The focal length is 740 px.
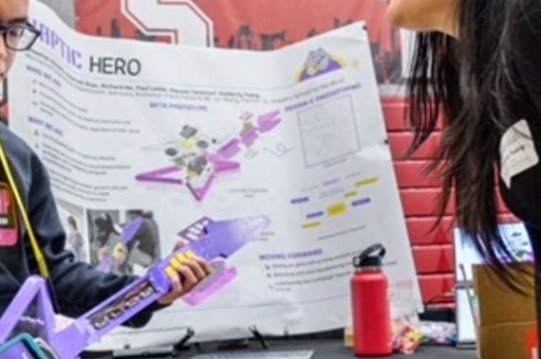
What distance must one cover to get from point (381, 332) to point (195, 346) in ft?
1.84

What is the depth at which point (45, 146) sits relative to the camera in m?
1.99

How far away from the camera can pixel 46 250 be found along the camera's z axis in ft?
4.01

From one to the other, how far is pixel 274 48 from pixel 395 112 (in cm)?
60

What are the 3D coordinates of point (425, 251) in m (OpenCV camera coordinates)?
(0.55, 0.26, 2.65)

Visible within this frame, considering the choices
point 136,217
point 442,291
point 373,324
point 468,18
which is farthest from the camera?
point 442,291

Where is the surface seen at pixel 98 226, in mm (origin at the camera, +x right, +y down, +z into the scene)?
(-475, 131, 2018)

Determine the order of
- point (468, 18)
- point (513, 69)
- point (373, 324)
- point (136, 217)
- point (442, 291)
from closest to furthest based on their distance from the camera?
point (513, 69) → point (468, 18) → point (373, 324) → point (136, 217) → point (442, 291)

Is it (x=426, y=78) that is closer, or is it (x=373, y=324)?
(x=426, y=78)

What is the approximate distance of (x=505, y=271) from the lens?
1118 mm

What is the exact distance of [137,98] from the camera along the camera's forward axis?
2.22 meters

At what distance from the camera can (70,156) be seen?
2.06m

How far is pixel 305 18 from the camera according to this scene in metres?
3.30

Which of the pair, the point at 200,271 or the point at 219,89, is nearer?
the point at 200,271

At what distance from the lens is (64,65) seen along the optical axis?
83.3 inches

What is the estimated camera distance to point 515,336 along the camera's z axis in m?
1.35

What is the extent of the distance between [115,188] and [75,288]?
2.89 feet

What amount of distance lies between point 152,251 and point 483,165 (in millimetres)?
1357

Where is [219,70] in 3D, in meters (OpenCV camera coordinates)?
(-0.16, -0.34, 2.38)

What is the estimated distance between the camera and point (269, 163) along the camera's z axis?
234 cm

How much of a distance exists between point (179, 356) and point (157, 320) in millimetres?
166

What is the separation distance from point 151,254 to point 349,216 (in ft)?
2.11

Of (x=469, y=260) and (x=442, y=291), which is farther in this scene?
(x=442, y=291)
